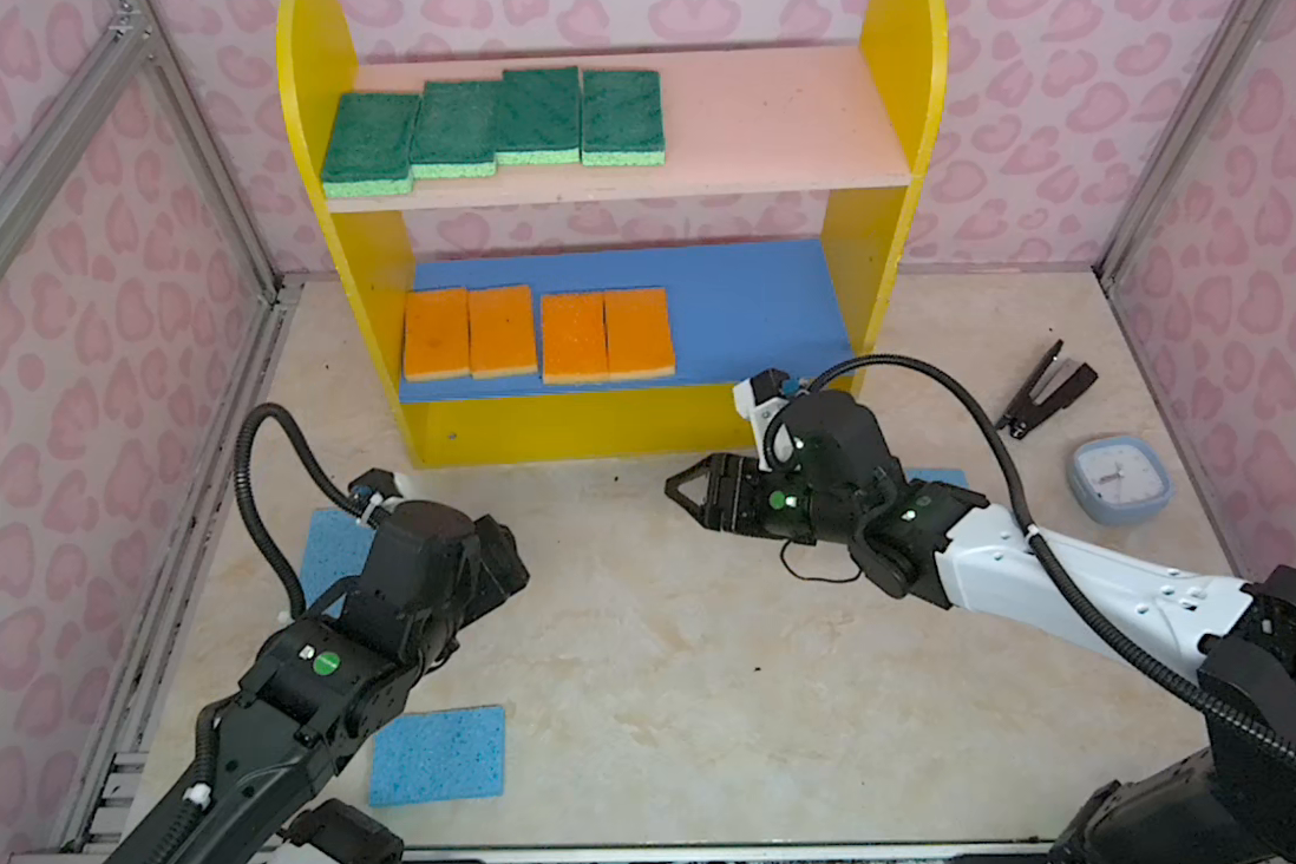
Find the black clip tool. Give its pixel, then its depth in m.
(1027, 411), 1.050 m
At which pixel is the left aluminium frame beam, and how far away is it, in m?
(77, 111), 0.826 m
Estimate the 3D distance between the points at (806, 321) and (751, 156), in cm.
28.6
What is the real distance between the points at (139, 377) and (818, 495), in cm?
76.2
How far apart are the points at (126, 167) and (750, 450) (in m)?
0.74
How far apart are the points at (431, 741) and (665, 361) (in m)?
0.43
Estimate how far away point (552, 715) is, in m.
0.86
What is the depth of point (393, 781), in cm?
80.3
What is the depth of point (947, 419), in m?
1.08
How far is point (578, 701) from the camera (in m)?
0.87
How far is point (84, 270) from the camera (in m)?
0.89
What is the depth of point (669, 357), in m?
0.93
